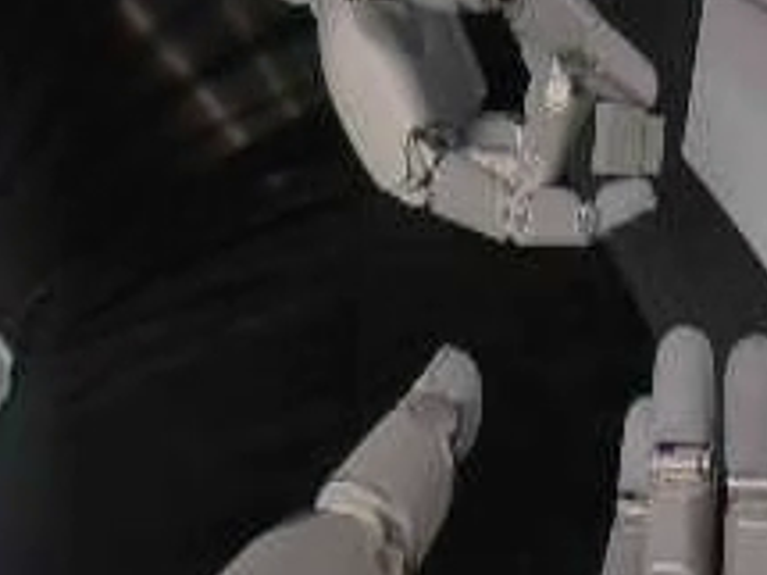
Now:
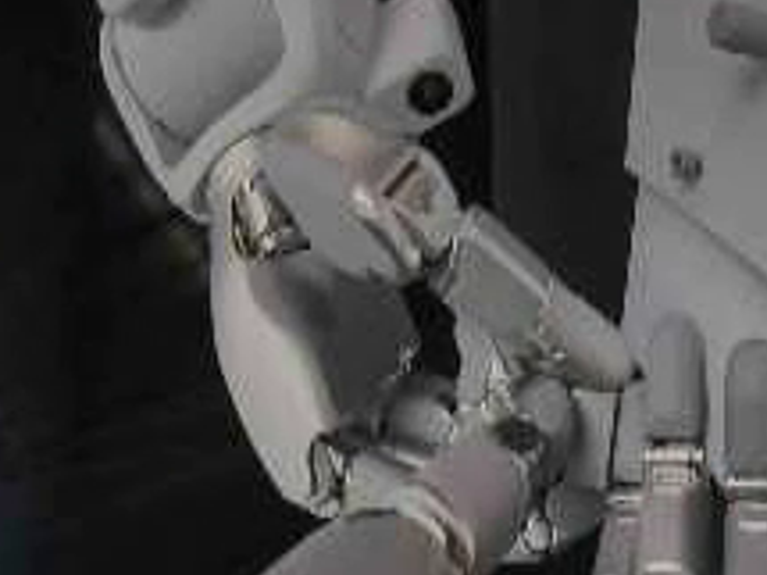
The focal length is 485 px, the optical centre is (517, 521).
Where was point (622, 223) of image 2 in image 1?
[689, 14]
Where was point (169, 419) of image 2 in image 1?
[211, 277]
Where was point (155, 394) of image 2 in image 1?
[196, 255]
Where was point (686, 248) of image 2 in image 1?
[760, 34]
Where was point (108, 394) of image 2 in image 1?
[148, 260]
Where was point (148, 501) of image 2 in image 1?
[192, 357]
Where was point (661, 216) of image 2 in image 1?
[732, 4]
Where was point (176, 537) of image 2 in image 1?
[222, 388]
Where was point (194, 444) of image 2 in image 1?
[237, 298]
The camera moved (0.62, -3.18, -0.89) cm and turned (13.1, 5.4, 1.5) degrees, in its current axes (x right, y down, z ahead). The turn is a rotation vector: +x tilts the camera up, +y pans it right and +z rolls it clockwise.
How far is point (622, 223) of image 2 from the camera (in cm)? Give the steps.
In image 1: (689, 14)
Lens distortion: too large to triangulate
Depth ≈ 31.5 cm
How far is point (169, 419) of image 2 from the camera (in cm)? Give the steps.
In image 1: (211, 277)
Lens distortion: too large to triangulate
Depth ≈ 111.8 cm
